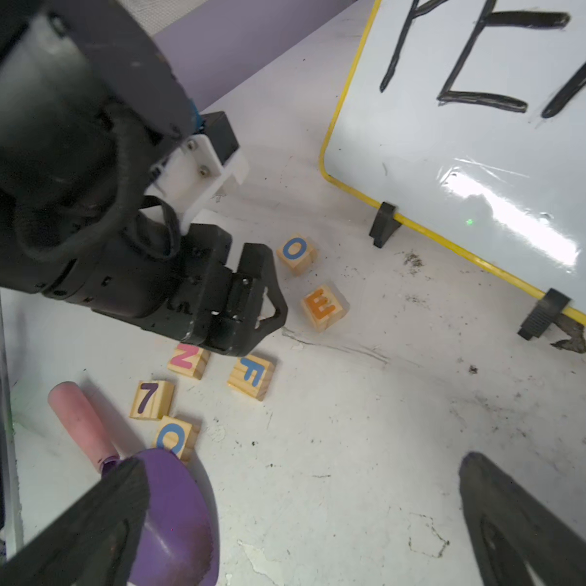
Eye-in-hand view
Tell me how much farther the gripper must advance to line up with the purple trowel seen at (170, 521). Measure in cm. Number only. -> 8
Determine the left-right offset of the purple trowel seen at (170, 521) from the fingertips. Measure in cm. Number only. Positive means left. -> +9
